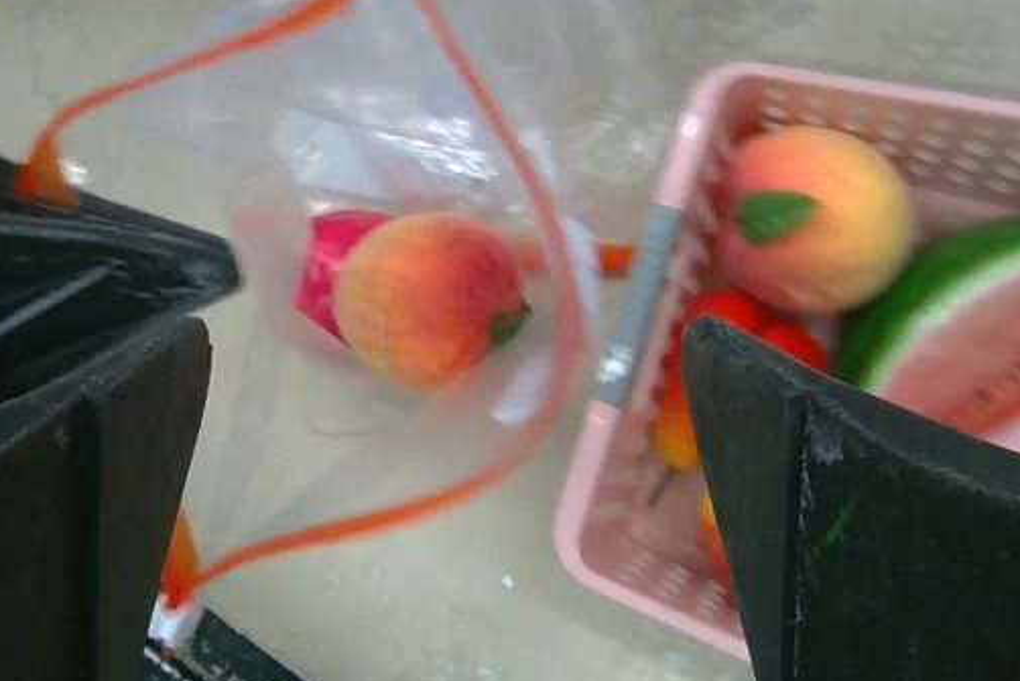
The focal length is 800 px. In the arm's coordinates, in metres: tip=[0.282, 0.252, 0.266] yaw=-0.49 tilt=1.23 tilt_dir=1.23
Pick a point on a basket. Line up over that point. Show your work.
Basket: pixel (980, 157)
Where the gripper would land: (628, 419)
Gap right in the image ≈ 0.137 m
Gap up in the image ≈ 0.094 m
Image right, in the arm's axes = (cos(yaw), sin(yaw)) = (cos(-0.49), sin(-0.49)) = (0.882, -0.471)
Image up, in the arm's axes = (-sin(yaw), cos(yaw)) = (0.471, 0.882)
Move = gap right · image right + gap up · image up = 0.137 · (0.882, -0.471) + 0.094 · (0.471, 0.882) = (0.165, 0.018) m
Target = tip + move = (0.282, 0.252) + (0.165, 0.018) = (0.447, 0.270) m
Length of the move = √(0.165² + 0.018²) = 0.166 m
Already lined up (within 0.02 m)? 0.166 ≥ 0.02, so no
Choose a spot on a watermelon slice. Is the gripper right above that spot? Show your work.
Watermelon slice: pixel (972, 340)
Where the gripper would land: (628, 419)
Gap right in the image ≈ 0.123 m
Gap up in the image ≈ 0.025 m
Image right, in the arm's axes = (cos(yaw), sin(yaw)) = (cos(-0.49), sin(-0.49)) = (0.882, -0.471)
Image up, in the arm's axes = (-sin(yaw), cos(yaw)) = (0.471, 0.882)
Move = gap right · image right + gap up · image up = 0.123 · (0.882, -0.471) + 0.025 · (0.471, 0.882) = (0.120, -0.036) m
Target = tip + move = (0.282, 0.252) + (0.120, -0.036) = (0.402, 0.216) m
Length of the move = √(0.120² + (-0.036)²) = 0.125 m
Lined up (within 0.02 m)? 0.125 ≥ 0.02, so no
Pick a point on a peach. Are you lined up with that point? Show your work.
Peach: pixel (429, 299)
Where the gripper would land: (628, 419)
Gap right in the image ≈ -0.058 m
Gap up in the image ≈ 0.041 m
Image right, in the arm's axes = (cos(yaw), sin(yaw)) = (cos(-0.49), sin(-0.49)) = (0.882, -0.471)
Image up, in the arm's axes = (-sin(yaw), cos(yaw)) = (0.471, 0.882)
Move = gap right · image right + gap up · image up = -0.058 · (0.882, -0.471) + 0.041 · (0.471, 0.882) = (-0.032, 0.063) m
Target = tip + move = (0.282, 0.252) + (-0.032, 0.063) = (0.250, 0.315) m
Length of the move = √((-0.032)² + 0.063²) = 0.071 m
Lined up (within 0.02 m)? 0.071 ≥ 0.02, so no
